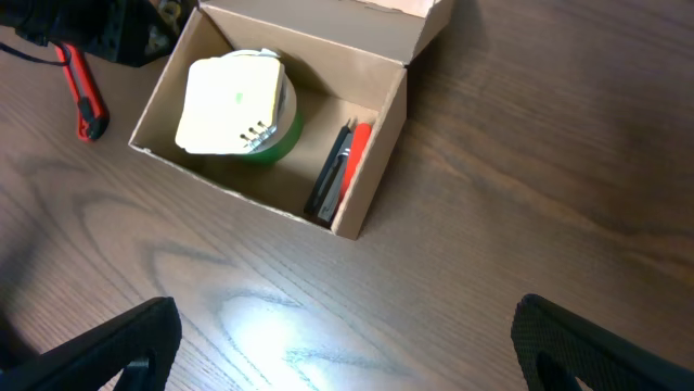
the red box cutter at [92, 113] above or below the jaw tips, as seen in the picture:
Above
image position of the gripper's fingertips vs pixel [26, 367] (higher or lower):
Higher
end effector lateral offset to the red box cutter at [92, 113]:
Left 29.6 cm
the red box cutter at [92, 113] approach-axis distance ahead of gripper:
33.5 cm
